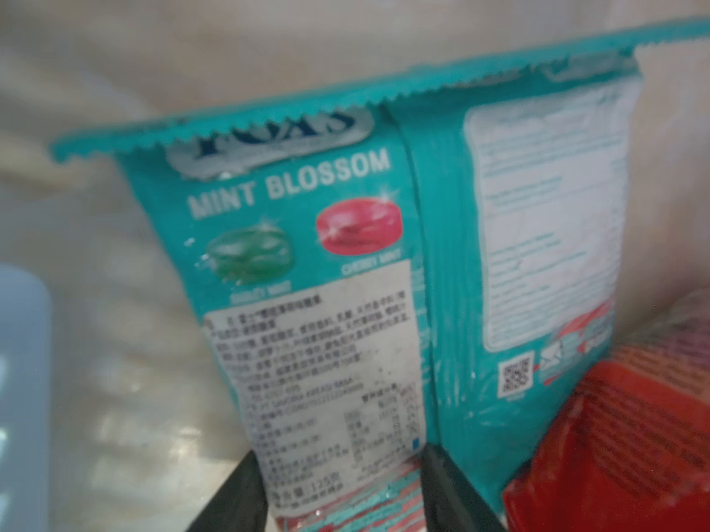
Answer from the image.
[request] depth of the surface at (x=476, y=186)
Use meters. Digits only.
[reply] 0.067
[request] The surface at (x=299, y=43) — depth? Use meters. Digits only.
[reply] 0.070
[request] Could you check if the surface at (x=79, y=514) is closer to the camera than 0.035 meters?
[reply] no
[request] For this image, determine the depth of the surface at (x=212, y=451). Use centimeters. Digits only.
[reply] 8.8
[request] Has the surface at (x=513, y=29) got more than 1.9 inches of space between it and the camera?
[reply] yes
